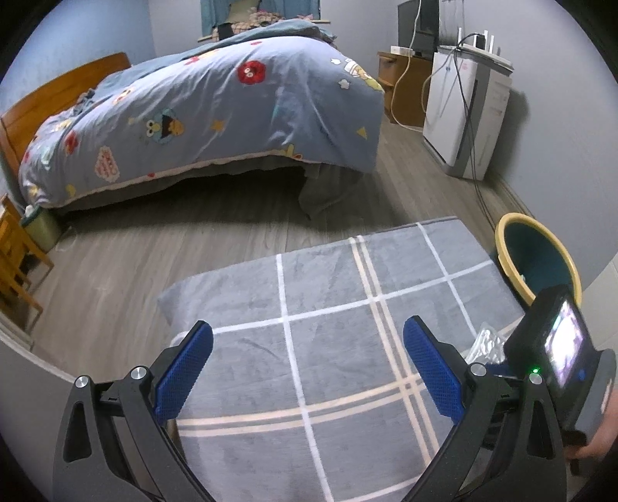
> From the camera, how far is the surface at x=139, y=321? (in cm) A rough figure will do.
53 centimetres
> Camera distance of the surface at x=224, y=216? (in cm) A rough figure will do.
78 centimetres
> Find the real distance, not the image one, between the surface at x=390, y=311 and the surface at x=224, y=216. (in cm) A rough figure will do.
66 centimetres
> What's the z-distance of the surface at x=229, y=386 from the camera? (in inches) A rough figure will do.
9 inches
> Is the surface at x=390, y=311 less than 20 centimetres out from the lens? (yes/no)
No
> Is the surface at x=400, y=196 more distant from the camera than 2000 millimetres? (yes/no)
No
